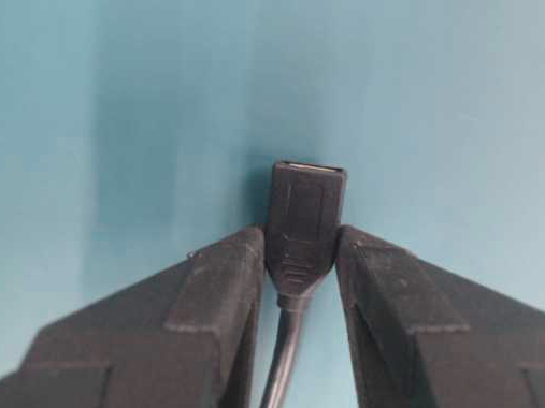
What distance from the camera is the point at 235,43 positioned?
16.3 cm

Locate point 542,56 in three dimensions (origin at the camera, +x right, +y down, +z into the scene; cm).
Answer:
(6.5, -3.5, 16.4)

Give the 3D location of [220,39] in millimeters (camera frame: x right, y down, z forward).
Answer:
(-12, -39, 162)

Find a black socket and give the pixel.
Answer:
(304, 212)

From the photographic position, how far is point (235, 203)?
0.557 feet

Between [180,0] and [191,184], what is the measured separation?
0.044 m

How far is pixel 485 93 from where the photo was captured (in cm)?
16.5

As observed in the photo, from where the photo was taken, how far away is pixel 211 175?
16.9cm

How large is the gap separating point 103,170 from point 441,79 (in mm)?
85

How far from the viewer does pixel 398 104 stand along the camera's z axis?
0.543 ft

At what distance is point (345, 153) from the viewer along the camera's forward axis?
0.550 ft

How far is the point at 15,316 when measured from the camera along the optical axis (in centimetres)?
17.5

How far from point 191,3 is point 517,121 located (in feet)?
0.274

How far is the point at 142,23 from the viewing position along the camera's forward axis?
16.2cm

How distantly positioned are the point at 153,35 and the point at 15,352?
0.290ft
